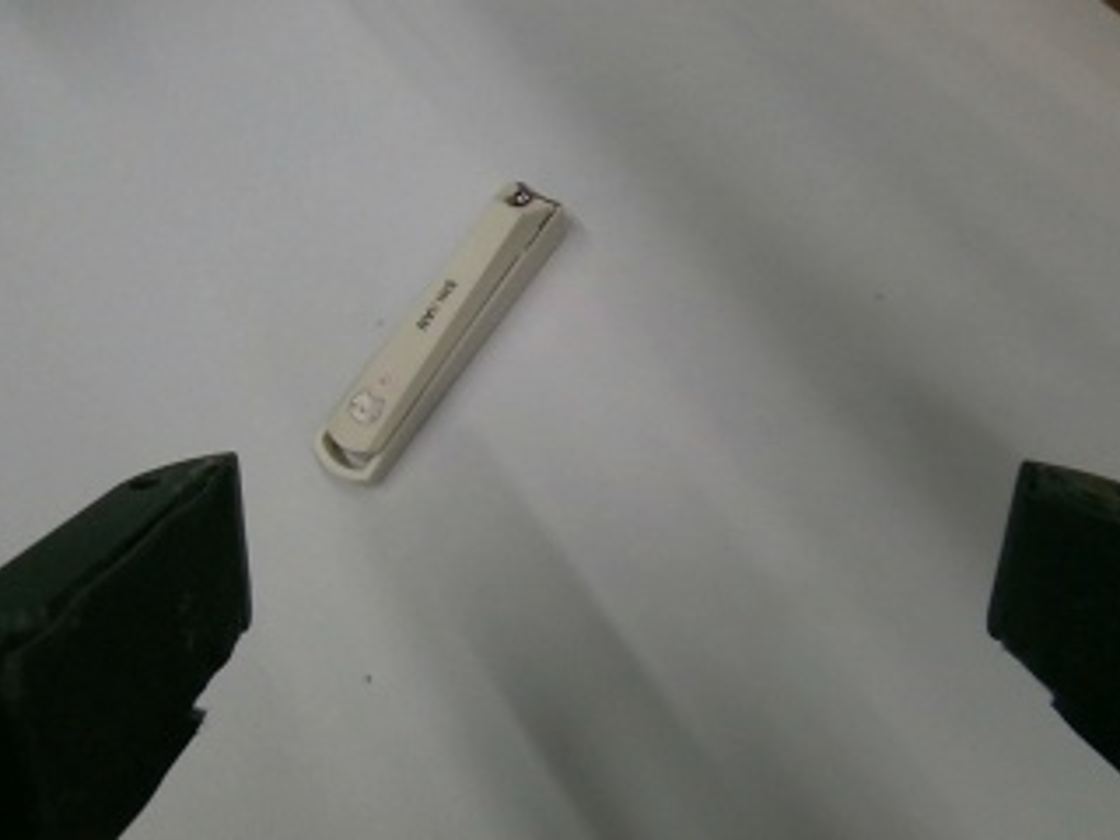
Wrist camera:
The small cream-white metal nail clipper near 442,330 — how wide is it in reality, in mm? A rough figure will do. 14
How far is the small cream-white metal nail clipper near 442,330 from where the picture was taken, in mm? A rough figure will do. 151
How long is it, the small cream-white metal nail clipper near 442,330, in mm? A rough figure will do. 71
